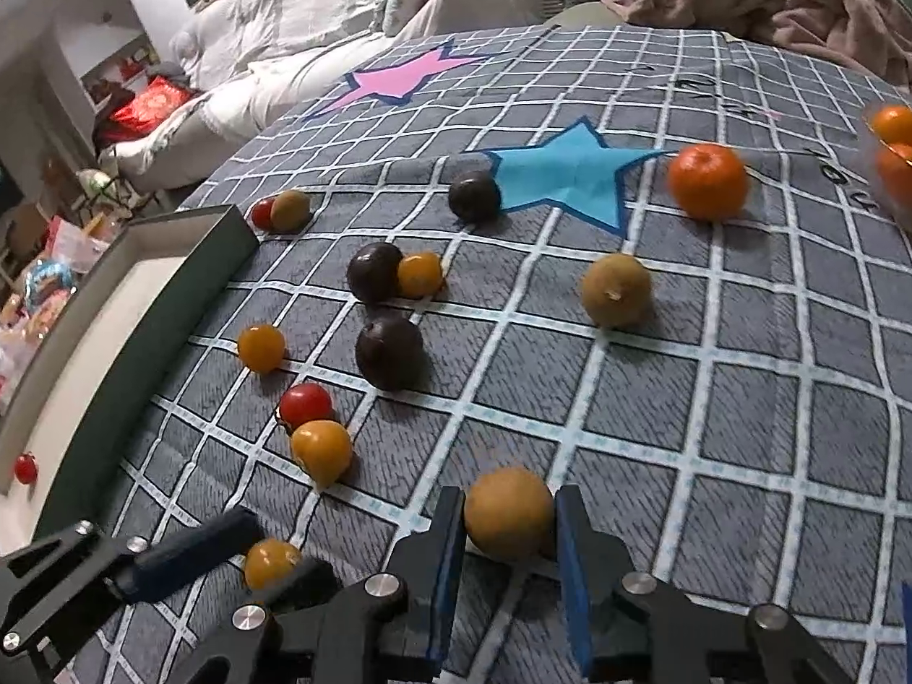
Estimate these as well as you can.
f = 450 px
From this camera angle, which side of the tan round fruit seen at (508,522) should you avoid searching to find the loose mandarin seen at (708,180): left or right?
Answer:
left
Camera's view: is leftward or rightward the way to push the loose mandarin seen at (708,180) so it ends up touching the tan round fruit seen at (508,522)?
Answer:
leftward
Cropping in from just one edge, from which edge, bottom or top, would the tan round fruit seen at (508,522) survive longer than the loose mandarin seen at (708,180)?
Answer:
top
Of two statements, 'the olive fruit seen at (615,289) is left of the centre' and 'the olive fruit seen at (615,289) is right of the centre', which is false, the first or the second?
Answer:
the first
